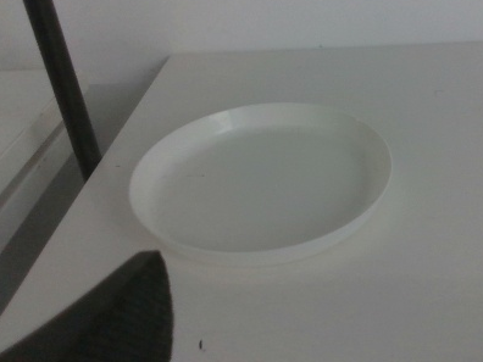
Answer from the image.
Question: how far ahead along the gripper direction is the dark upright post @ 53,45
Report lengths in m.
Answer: approx. 0.346 m

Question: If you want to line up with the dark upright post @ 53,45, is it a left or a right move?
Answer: left

